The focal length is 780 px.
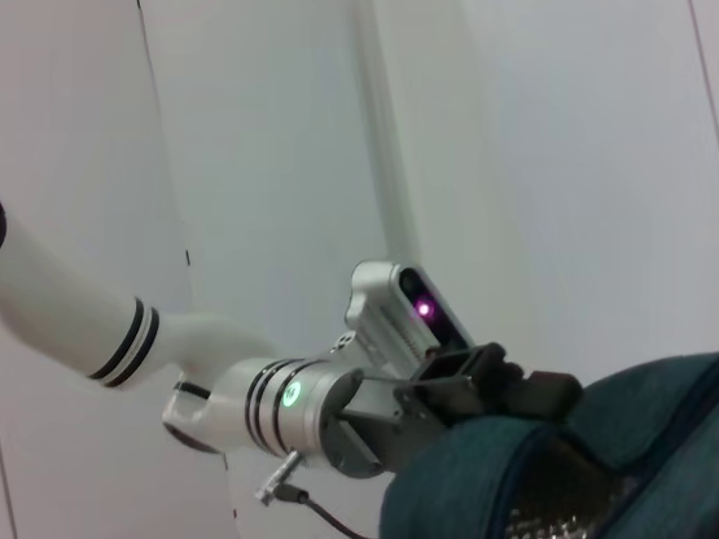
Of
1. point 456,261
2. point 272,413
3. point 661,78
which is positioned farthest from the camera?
point 456,261

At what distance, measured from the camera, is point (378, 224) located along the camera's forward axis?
1.504 m

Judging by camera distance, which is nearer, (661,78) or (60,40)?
(661,78)

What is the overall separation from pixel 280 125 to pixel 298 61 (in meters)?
0.125

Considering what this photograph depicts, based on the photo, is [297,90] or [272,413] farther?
[297,90]

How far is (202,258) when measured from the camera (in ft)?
4.925

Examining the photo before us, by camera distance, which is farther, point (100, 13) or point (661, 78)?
point (100, 13)

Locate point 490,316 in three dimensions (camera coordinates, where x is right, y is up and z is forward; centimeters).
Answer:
(19.5, -7.1, 116.7)

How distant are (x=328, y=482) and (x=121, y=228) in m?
0.627

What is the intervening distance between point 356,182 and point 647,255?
2.569ft

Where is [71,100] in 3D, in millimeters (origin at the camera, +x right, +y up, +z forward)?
(-544, 320, 1499)

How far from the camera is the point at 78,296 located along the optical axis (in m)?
0.465

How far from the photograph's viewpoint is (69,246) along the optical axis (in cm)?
148.7

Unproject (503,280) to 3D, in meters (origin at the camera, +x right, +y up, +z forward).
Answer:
(0.202, -0.016, 1.101)

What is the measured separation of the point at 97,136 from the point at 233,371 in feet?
3.706

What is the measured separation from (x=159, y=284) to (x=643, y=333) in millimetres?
965

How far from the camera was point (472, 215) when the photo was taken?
1.182 meters

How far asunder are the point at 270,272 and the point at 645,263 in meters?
0.840

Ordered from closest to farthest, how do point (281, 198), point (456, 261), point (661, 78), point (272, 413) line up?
point (272, 413), point (661, 78), point (456, 261), point (281, 198)

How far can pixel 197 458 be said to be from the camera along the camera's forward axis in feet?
4.946

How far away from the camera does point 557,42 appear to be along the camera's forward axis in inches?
34.46

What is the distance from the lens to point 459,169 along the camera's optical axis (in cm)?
120.3

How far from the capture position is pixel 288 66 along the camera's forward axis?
4.930ft
